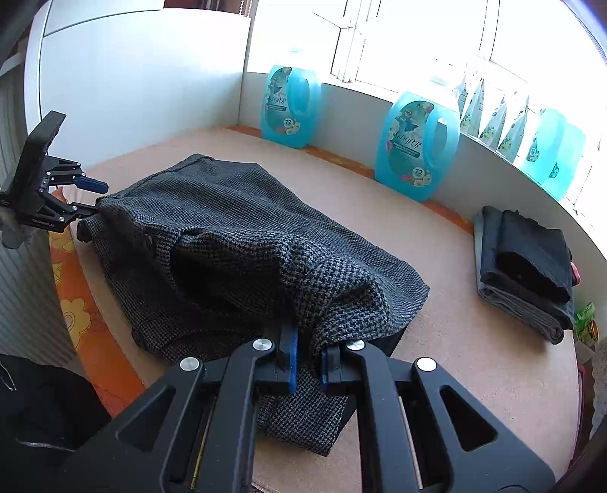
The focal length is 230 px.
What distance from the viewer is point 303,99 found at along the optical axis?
50.9cm

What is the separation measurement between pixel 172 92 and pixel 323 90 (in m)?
0.405

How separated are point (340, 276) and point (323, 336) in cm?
2.8

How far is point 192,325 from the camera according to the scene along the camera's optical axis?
0.162 metres

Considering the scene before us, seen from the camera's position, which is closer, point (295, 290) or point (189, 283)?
point (295, 290)

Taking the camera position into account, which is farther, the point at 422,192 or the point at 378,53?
the point at 378,53

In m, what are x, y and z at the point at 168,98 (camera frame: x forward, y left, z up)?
(0.459, 0.364, 0.381)

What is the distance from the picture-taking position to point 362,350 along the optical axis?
2.98 inches

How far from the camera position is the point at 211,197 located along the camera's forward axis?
0.884ft

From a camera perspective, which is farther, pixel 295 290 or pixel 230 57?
pixel 230 57

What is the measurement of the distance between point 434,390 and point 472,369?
0.225 meters

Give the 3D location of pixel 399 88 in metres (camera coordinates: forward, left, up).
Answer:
(1.020, -0.522, 0.847)

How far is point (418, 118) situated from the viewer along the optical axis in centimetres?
37.5

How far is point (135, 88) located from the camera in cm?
35.9

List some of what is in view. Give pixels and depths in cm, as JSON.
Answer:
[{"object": "pants", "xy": [235, 220], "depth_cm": 25.5}]

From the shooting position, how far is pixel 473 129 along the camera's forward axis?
471 millimetres

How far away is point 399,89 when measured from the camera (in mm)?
1023

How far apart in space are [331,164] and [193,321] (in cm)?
45.3
